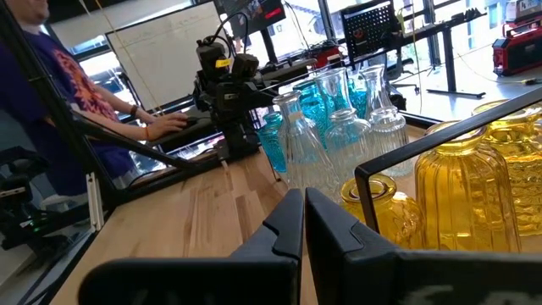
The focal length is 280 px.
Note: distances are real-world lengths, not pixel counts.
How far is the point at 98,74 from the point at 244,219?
3550mm

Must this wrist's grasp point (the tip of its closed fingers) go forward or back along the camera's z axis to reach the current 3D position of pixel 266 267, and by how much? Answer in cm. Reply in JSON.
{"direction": "back", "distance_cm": 7.4}

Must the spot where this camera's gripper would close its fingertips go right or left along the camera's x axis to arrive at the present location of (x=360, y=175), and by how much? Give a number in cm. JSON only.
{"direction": "right", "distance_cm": 3.3}

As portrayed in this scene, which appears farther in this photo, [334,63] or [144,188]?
[334,63]

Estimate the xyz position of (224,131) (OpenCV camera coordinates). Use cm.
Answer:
(-13.7, -5.5, 73.6)

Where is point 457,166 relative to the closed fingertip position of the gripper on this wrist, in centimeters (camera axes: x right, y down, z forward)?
(11.5, -0.9, 8.0)

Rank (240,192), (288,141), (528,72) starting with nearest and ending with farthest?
(288,141) → (240,192) → (528,72)

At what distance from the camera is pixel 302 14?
3.398 m

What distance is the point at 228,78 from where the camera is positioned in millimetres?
618

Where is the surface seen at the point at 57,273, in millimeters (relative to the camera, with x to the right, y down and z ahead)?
(-405, 223, 503)

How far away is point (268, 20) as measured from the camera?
3.882ft

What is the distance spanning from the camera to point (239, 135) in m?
0.742

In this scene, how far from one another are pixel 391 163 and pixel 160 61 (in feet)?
10.908

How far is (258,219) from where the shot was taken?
0.453 meters

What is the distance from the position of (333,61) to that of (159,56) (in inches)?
74.46

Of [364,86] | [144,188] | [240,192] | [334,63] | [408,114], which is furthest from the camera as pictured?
[334,63]

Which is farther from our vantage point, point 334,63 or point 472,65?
point 472,65

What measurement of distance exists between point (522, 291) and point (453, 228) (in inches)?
7.70

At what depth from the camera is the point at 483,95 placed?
2707 mm

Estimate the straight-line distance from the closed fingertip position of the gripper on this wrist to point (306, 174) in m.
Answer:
0.228

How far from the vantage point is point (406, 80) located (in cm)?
355.8

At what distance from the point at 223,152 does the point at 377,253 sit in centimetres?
73.2

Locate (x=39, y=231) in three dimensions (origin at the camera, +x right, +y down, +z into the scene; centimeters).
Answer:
(-63.1, 21.1, 72.5)

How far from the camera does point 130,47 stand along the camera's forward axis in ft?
9.585

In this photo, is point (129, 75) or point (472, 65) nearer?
point (129, 75)

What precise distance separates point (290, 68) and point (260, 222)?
0.852 meters

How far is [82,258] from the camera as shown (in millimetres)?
523
